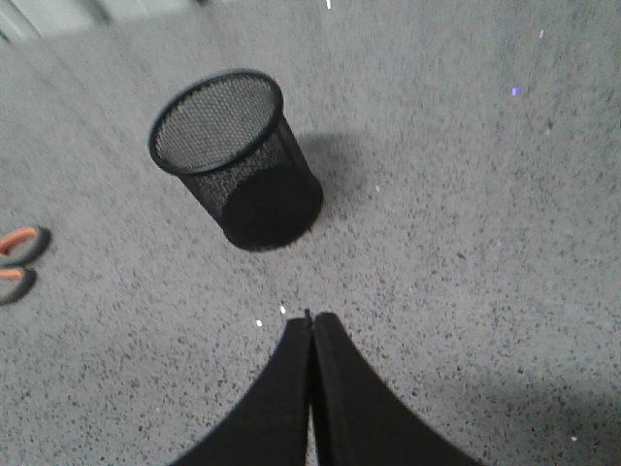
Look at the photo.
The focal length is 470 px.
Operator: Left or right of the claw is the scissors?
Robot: left
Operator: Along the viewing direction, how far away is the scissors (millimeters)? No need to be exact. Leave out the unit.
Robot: 429
